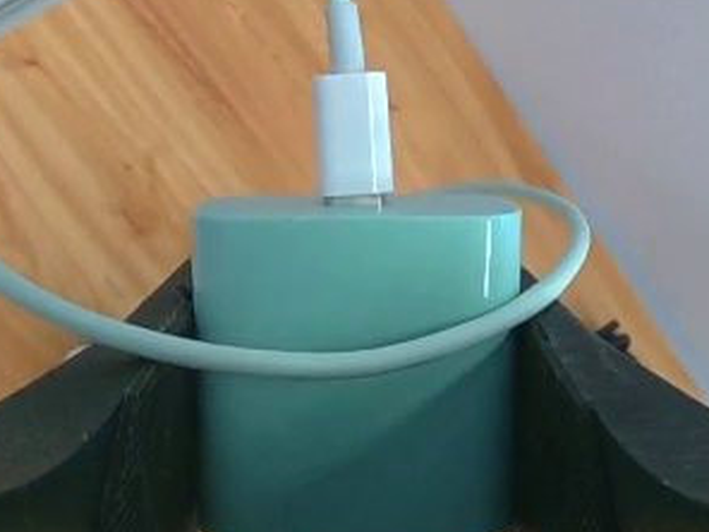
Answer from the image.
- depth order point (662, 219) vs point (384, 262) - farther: point (662, 219)
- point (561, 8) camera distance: 571 millimetres
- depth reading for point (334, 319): 112 millimetres
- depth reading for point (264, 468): 115 millimetres
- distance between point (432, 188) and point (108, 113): 212 millimetres
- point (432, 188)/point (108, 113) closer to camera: point (108, 113)
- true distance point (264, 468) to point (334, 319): 20 millimetres
